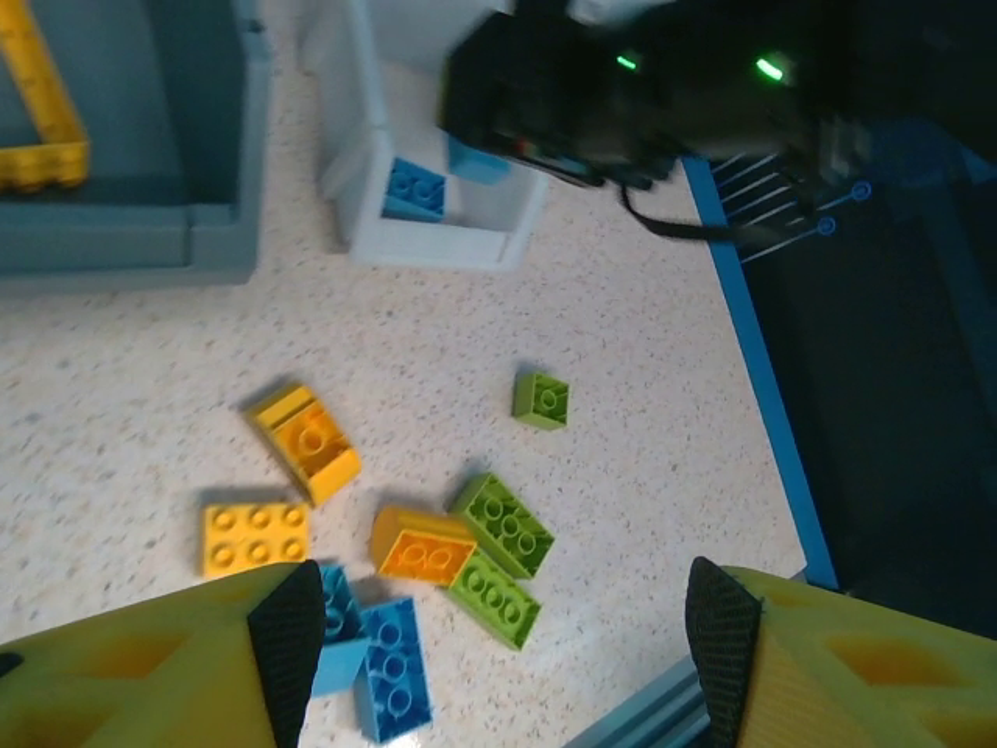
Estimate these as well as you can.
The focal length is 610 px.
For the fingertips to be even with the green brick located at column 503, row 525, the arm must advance 22.6 centimetres.
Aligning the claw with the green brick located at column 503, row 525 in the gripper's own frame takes 0.2 centimetres to the left and 18.4 centimetres down.
